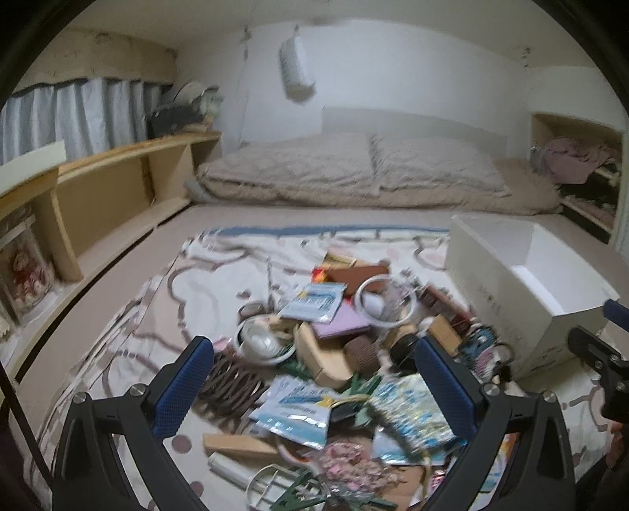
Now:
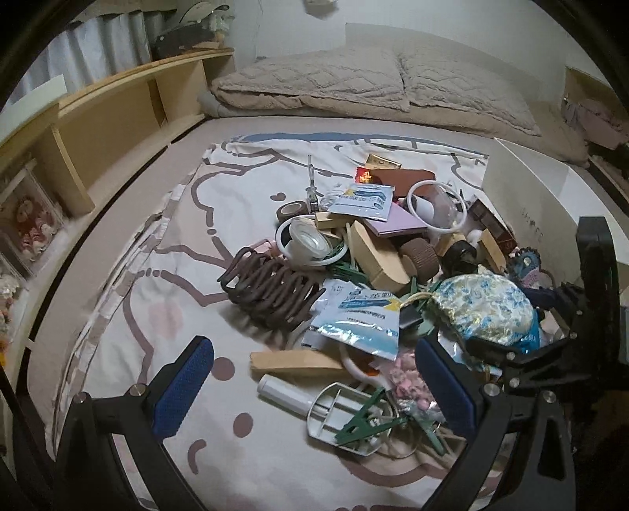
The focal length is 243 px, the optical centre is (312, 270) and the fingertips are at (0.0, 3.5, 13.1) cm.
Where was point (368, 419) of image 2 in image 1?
[296, 496]
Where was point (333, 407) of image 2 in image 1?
[271, 484]
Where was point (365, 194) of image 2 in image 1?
[316, 295]
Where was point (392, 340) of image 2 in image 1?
[320, 433]
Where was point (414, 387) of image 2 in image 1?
[344, 471]
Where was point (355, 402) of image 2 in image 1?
[289, 481]
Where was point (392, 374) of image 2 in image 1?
[321, 460]
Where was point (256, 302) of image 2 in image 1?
[210, 392]
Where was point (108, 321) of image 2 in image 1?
[89, 388]
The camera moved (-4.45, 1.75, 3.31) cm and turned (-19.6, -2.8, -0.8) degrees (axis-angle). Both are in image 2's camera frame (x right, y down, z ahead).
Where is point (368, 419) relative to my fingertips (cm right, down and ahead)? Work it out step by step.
In image 1: (296, 496)
Lens distortion: too large to triangulate
Depth by eye ≈ 14.0 cm
Right of the camera ≈ 3.8 cm
Down from the camera ≈ 10.2 cm
From the fingertips = (right, down, depth) - fingertips = (3.8, 10.2, 14.0) - (0.0, 3.5, 13.1) = (3.8, 6.7, 0.9) cm
Between the fingers? no
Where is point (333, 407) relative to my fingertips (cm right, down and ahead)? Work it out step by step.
In image 1: (271, 484)
Lens distortion: too large to triangulate
Depth by eye ≈ 16.6 cm
Right of the camera ≈ 1.6 cm
Down from the camera ≈ 10.6 cm
From the fingertips = (right, down, depth) - fingertips = (1.6, 10.6, 16.6) - (0.0, 3.5, 13.1) = (1.6, 7.1, 3.5) cm
Between the fingers? no
